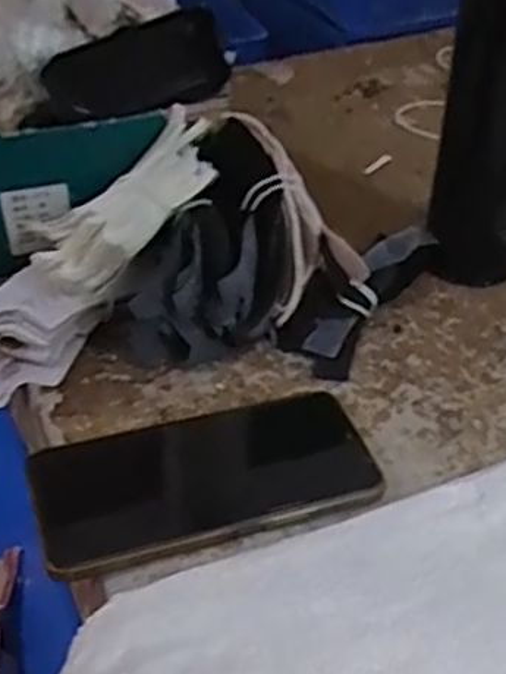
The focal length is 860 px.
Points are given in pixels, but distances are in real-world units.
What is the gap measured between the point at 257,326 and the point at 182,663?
211 mm

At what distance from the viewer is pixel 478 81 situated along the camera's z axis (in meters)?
0.50

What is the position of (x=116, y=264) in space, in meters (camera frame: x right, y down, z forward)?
(-0.076, -0.040, 0.489)

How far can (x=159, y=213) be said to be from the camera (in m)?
0.50

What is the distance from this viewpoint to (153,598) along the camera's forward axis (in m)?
0.37

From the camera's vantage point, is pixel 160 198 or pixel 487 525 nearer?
pixel 487 525

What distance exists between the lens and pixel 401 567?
1.247 feet

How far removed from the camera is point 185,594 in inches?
14.44

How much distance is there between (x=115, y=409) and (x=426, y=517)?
0.580 ft

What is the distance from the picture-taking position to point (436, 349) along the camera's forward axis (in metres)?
0.51

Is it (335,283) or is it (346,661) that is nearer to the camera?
(346,661)

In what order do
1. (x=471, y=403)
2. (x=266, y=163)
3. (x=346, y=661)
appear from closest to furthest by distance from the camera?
(x=346, y=661)
(x=471, y=403)
(x=266, y=163)

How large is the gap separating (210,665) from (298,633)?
3.9cm

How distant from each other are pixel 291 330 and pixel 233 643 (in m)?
0.21

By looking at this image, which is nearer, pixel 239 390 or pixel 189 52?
pixel 239 390

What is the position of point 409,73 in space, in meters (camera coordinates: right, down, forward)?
(0.157, -0.262, 0.864)

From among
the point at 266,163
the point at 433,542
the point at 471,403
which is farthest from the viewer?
the point at 266,163

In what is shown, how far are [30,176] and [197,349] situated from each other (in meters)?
0.15

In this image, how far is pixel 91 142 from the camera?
21.22 inches

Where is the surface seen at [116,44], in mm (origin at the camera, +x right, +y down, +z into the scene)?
(-82, -177, 536)

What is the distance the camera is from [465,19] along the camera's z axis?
1.609 ft

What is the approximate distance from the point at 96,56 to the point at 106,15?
72 mm

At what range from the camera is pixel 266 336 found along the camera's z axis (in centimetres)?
50.4
